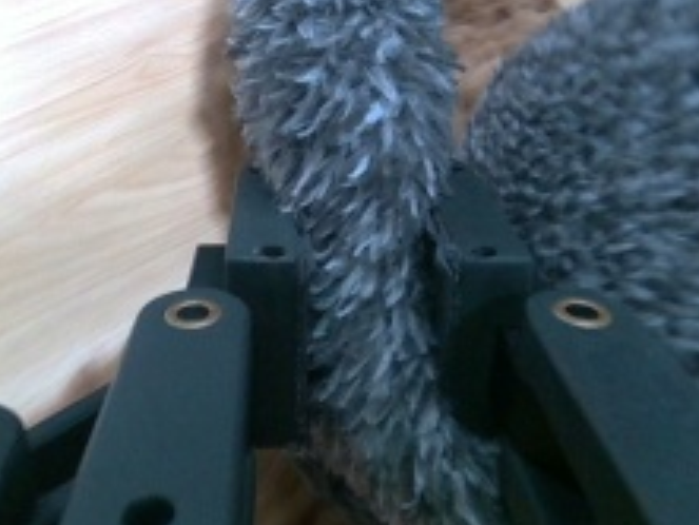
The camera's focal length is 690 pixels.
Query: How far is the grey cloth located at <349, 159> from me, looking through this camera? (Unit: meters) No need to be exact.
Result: 0.10 m.
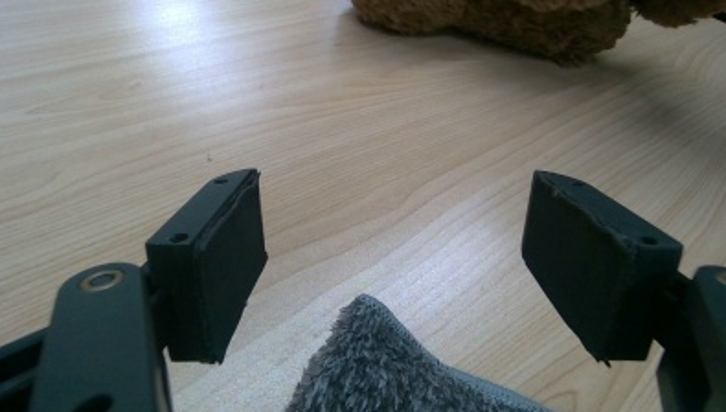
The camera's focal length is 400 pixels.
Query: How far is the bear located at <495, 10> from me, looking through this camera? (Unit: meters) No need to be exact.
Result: 0.35 m.
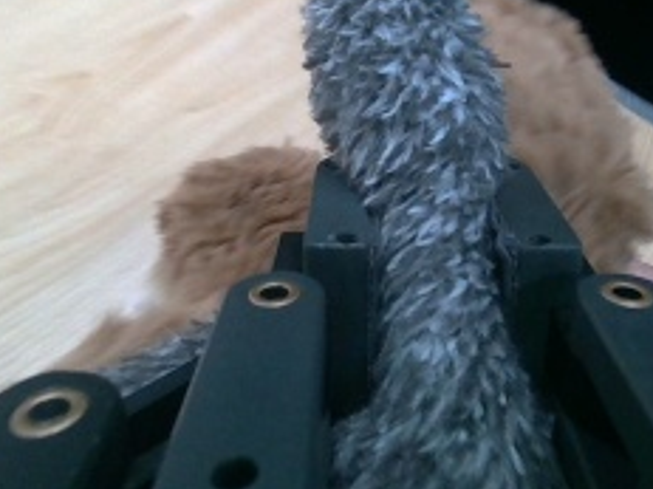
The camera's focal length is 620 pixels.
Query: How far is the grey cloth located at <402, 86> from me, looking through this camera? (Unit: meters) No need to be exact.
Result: 0.10 m.
